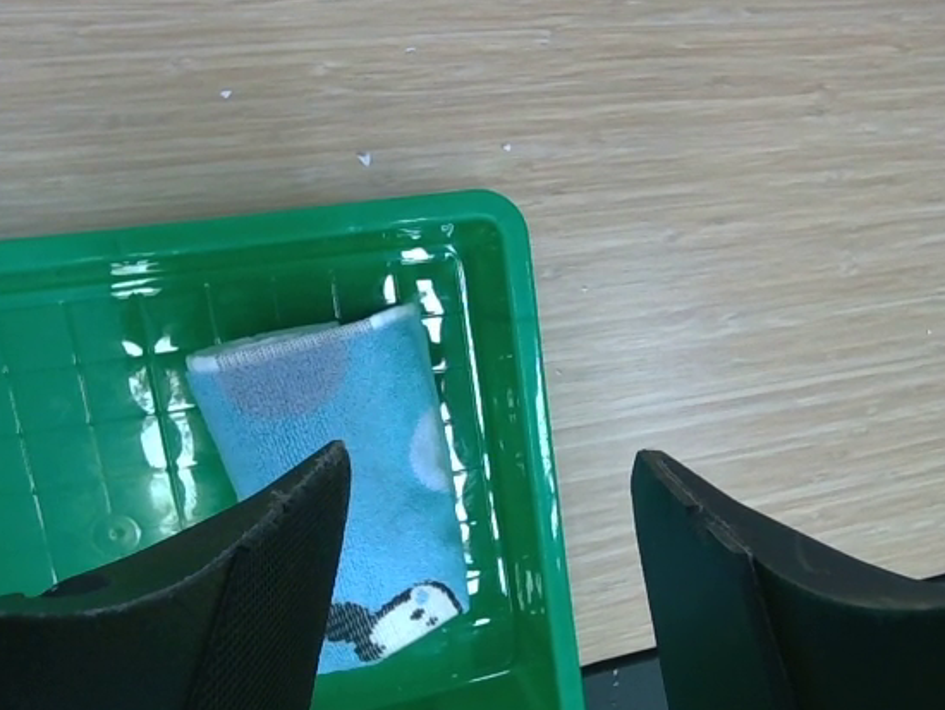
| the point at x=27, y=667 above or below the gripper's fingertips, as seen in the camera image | below |
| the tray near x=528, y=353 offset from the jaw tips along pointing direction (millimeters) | 95 |
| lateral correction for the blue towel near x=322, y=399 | left |
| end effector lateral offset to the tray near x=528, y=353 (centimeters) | 1.1 right |
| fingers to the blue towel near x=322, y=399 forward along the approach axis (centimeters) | 7.0 |
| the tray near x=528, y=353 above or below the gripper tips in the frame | above |
